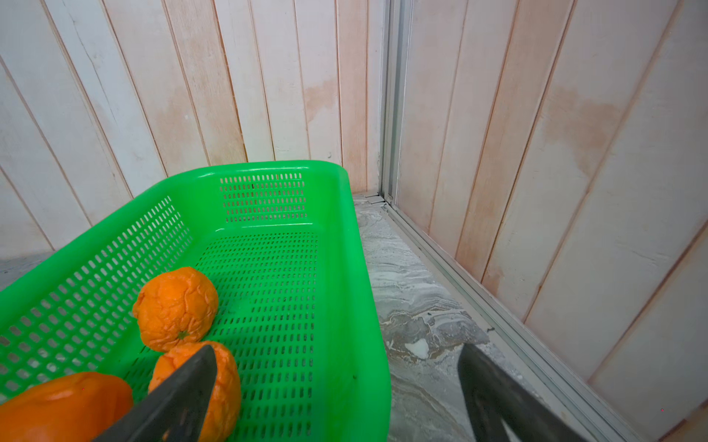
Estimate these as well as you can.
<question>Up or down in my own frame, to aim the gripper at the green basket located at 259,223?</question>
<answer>down</answer>
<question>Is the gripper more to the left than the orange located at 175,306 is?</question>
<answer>Nope.</answer>
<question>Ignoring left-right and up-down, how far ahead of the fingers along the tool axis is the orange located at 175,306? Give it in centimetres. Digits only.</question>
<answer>9.0</answer>
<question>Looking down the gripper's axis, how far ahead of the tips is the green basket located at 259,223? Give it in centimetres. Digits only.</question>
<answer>28.4</answer>
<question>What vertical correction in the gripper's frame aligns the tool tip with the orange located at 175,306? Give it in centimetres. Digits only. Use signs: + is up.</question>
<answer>-6.6</answer>
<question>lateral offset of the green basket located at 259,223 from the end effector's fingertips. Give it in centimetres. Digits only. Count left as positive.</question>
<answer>13.0</answer>
